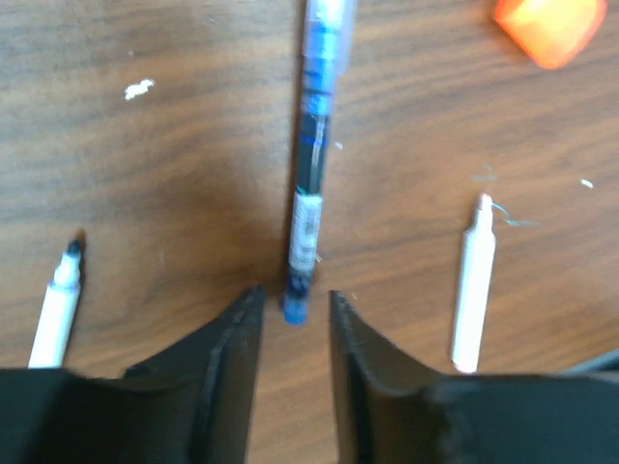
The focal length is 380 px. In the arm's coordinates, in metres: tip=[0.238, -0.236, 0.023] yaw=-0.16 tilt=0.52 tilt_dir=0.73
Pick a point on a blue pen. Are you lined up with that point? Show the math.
Blue pen: pixel (309, 163)
Spot straight below the gripper: (292, 293)
Offset right in the picture ≈ 0.007 m
Offset up in the picture ≈ 0.053 m
Picture right, in the arm's axes = (cos(yaw), sin(yaw)) = (cos(-0.16), sin(-0.16)) = (0.987, -0.159)
Picture up, in the arm's axes = (-sin(yaw), cos(yaw)) = (0.159, 0.987)
Move = offset right · picture right + offset up · picture up = 0.007 · (0.987, -0.159) + 0.053 · (0.159, 0.987) = (0.015, 0.051) m
Target = tip + move = (0.238, -0.236) + (0.015, 0.051) = (0.253, -0.185) m
Length of the move = √(0.015² + 0.051²) = 0.053 m
Lined up (within 0.02 m)? 0.053 ≥ 0.02, so no
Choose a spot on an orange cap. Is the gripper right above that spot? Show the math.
Orange cap: pixel (548, 29)
Spot straight below the gripper: (292, 293)
Offset right in the picture ≈ 0.092 m
Offset up in the picture ≈ 0.096 m
Picture right, in the arm's axes = (cos(yaw), sin(yaw)) = (cos(-0.16), sin(-0.16)) = (0.987, -0.159)
Picture up, in the arm's axes = (-sin(yaw), cos(yaw)) = (0.159, 0.987)
Move = offset right · picture right + offset up · picture up = 0.092 · (0.987, -0.159) + 0.096 · (0.159, 0.987) = (0.106, 0.080) m
Target = tip + move = (0.238, -0.236) + (0.106, 0.080) = (0.344, -0.156) m
Length of the move = √(0.106² + 0.080²) = 0.133 m
Lined up (within 0.02 m)? 0.133 ≥ 0.02, so no
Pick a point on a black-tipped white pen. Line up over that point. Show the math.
Black-tipped white pen: pixel (58, 309)
Spot straight below the gripper: (292, 293)
Offset right in the picture ≈ -0.080 m
Offset up in the picture ≈ 0.010 m (as if seen from straight overhead; perspective puts the point's pixel below the landing spot)
Picture right, in the arm's axes = (cos(yaw), sin(yaw)) = (cos(-0.16), sin(-0.16)) = (0.987, -0.159)
Picture up, in the arm's axes = (-sin(yaw), cos(yaw)) = (0.159, 0.987)
Move = offset right · picture right + offset up · picture up = -0.080 · (0.987, -0.159) + 0.010 · (0.159, 0.987) = (-0.077, 0.023) m
Target = tip + move = (0.238, -0.236) + (-0.077, 0.023) = (0.161, -0.213) m
Length of the move = √((-0.077)² + 0.023²) = 0.080 m
Lined up already (within 0.02 m)? 0.080 ≥ 0.02, so no
